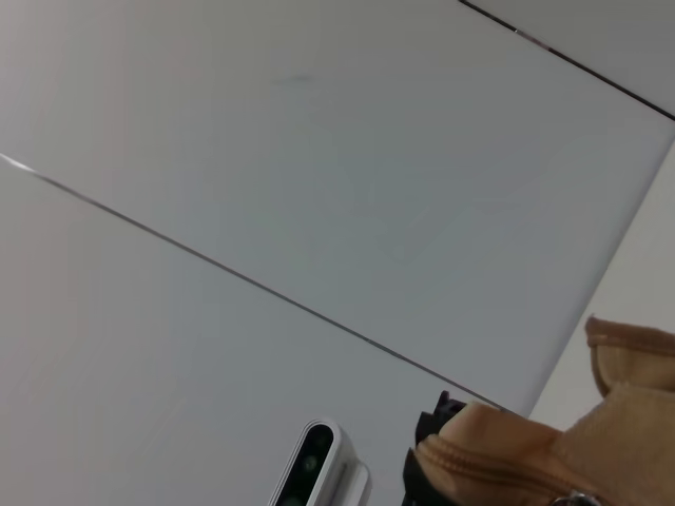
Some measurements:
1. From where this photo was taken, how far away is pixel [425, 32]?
Around 29.1 in
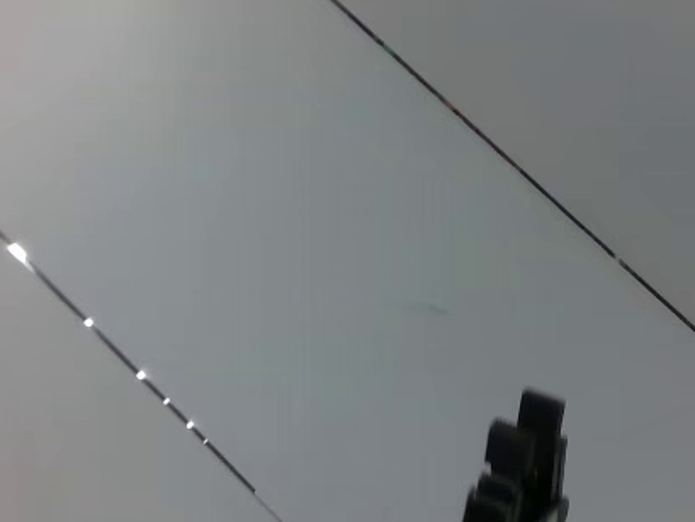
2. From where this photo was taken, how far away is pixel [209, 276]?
Around 38.9 in
